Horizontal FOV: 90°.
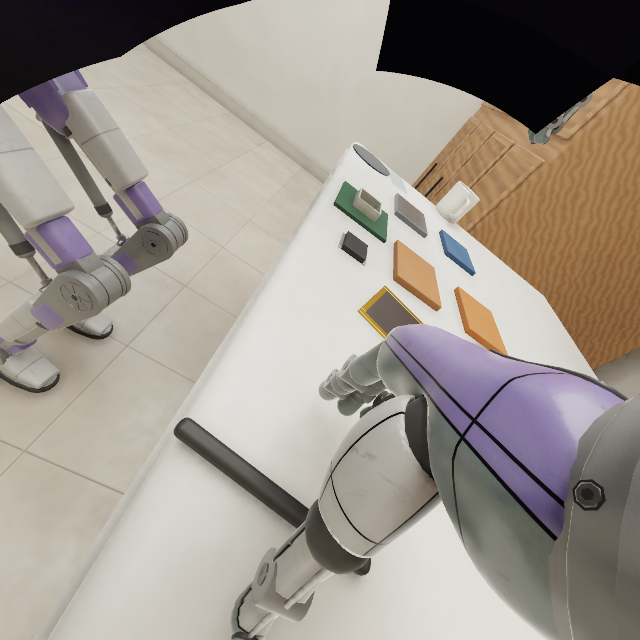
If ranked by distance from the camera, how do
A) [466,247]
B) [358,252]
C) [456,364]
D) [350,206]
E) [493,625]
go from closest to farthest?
[456,364], [493,625], [358,252], [350,206], [466,247]

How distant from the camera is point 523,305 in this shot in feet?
2.847

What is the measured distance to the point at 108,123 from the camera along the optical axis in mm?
589

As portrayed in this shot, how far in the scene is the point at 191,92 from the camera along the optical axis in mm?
2426

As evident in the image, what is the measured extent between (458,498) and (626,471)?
0.030 m

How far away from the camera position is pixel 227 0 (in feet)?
0.046

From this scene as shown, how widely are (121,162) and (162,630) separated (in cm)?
70.3

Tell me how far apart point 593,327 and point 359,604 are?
73.30 inches

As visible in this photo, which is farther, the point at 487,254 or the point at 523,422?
the point at 487,254

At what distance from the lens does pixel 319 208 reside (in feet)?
1.629

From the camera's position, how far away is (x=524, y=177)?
1.222 meters

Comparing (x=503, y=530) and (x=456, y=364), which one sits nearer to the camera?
(x=503, y=530)

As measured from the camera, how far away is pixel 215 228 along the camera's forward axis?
5.178 feet

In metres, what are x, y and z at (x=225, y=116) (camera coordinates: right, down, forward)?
(-0.741, -1.596, 2.514)

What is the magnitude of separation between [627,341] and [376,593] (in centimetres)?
197.5

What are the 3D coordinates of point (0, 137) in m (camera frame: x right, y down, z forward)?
(-0.429, -0.245, 0.430)

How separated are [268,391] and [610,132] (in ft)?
4.895

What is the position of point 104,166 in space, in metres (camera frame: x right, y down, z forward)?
(-0.404, -0.288, 0.601)

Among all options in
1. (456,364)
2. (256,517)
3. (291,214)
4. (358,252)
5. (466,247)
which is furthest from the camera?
(291,214)

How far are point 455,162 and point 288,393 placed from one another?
223.7cm

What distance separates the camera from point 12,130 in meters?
0.444

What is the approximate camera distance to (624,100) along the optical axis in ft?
3.371

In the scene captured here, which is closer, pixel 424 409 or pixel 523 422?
pixel 523 422
